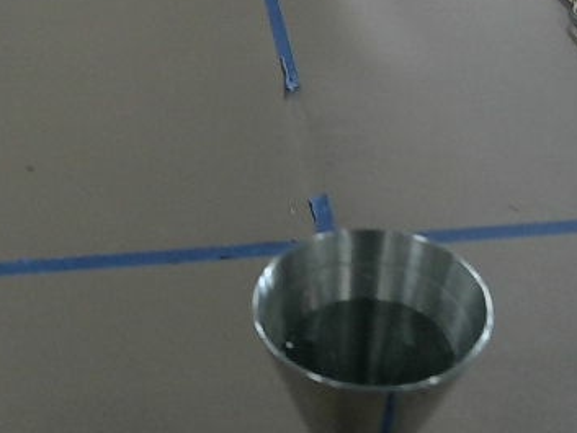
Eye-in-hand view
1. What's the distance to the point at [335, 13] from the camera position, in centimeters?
57.7 centimeters.
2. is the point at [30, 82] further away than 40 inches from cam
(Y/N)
N.
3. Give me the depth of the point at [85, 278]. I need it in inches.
13.2 inches.
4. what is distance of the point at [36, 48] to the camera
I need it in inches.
20.7 inches.
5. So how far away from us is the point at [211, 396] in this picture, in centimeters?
27.9 centimeters.
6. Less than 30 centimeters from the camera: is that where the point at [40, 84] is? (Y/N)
N.
